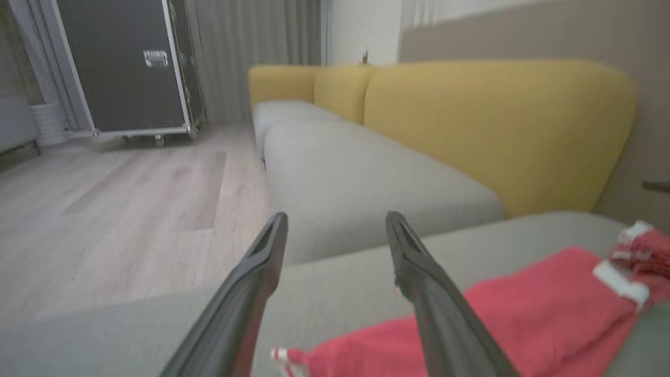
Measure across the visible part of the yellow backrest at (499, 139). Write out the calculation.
Actual span: about 42.3 cm
Opposite edges: (499, 60), (500, 198)
Apparent span = sqrt((500 - 499)^2 + (198 - 60)^2) = 138 px
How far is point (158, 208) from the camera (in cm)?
123.8
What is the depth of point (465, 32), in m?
1.168
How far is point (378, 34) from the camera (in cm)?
187.8
